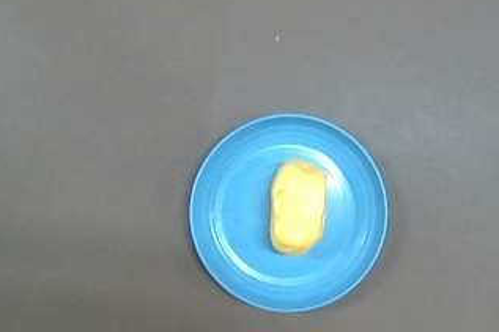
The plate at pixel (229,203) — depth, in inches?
24.3 in

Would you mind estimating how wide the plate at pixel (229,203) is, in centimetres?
19.7 cm

